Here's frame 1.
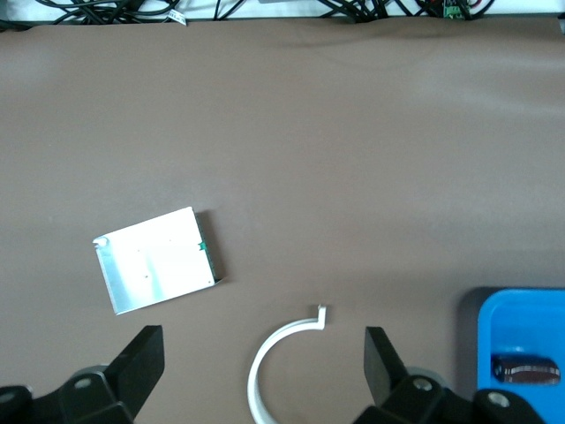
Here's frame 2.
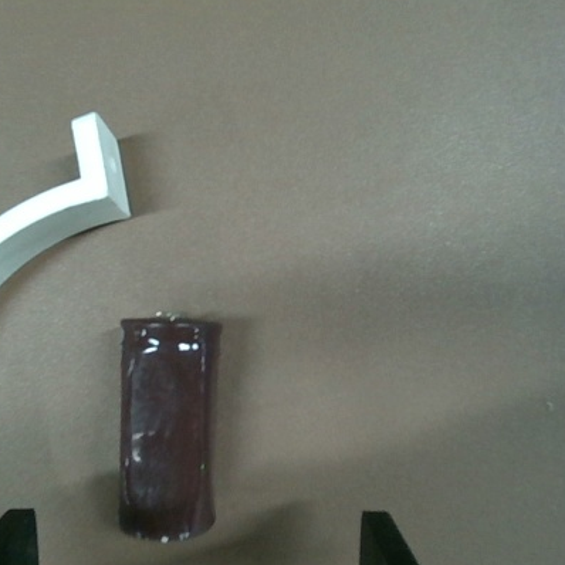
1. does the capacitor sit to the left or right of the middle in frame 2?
left
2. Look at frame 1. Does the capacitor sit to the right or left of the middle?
right
